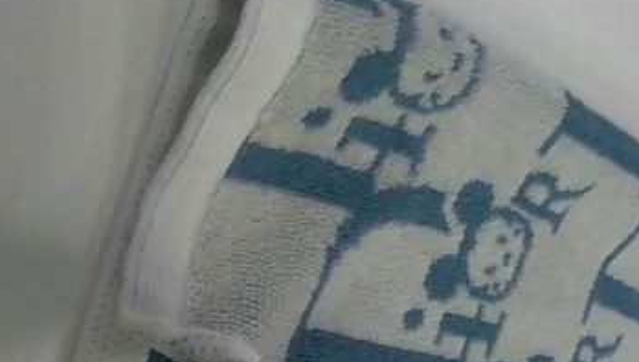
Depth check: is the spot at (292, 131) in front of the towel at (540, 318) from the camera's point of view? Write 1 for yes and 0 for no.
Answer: 1
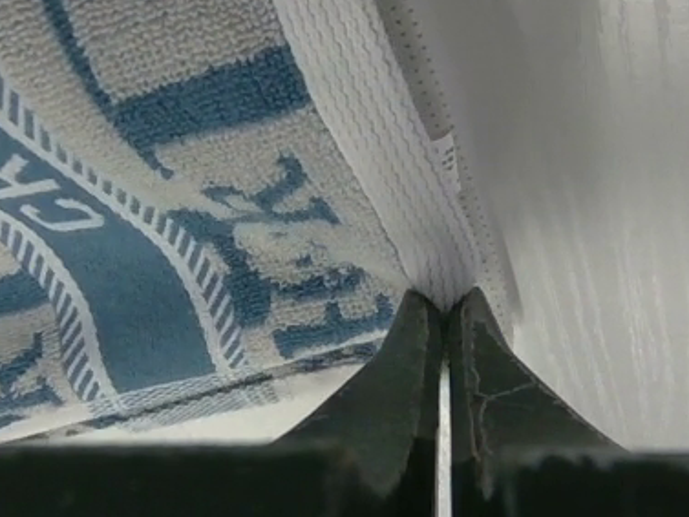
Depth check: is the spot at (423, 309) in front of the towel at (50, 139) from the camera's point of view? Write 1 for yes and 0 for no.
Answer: 1
